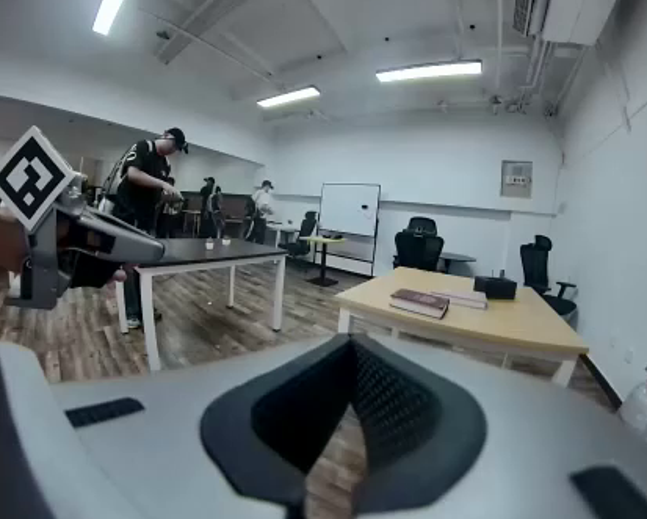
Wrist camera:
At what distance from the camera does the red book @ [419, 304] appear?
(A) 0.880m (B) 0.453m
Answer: A
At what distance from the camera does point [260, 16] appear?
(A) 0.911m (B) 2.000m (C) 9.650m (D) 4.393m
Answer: B
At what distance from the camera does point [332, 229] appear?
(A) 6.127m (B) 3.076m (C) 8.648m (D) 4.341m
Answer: D
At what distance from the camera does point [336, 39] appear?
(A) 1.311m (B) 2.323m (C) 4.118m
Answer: B
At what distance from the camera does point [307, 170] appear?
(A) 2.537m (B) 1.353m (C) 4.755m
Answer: C
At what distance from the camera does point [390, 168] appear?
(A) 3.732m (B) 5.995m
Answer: A
